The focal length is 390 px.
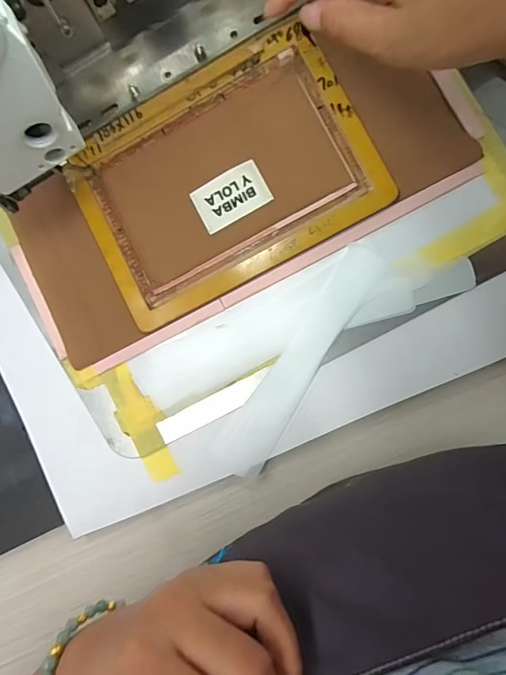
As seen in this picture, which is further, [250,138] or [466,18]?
[250,138]

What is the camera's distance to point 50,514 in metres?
0.33

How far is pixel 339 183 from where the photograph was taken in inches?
12.05

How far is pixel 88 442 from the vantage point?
33.0cm

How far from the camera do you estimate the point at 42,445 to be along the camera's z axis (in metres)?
0.34

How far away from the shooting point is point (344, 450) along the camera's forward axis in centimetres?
31.6

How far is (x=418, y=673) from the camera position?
162mm

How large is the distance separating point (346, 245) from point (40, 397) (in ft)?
0.94

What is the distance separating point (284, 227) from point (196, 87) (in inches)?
5.33

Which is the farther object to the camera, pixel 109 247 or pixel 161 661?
pixel 109 247

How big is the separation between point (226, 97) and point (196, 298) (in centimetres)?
16.6

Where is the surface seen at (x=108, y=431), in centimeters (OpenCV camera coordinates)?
(-12.0, 7.8, 32.6)

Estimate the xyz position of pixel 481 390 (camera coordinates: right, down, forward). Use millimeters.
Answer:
(170, 39, 291)

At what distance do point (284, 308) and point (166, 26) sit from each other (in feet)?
0.84

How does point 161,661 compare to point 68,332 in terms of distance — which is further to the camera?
point 68,332

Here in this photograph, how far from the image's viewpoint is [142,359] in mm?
322

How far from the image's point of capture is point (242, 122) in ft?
1.05

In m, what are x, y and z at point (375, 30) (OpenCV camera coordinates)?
(0.062, -0.156, 0.200)

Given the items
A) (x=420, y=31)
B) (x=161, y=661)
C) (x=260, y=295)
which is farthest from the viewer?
(x=260, y=295)

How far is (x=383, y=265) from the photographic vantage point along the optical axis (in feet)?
0.98

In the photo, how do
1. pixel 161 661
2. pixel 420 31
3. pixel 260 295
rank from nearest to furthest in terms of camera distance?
pixel 161 661, pixel 420 31, pixel 260 295

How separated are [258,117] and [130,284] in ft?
0.56

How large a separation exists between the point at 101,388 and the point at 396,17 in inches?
12.28
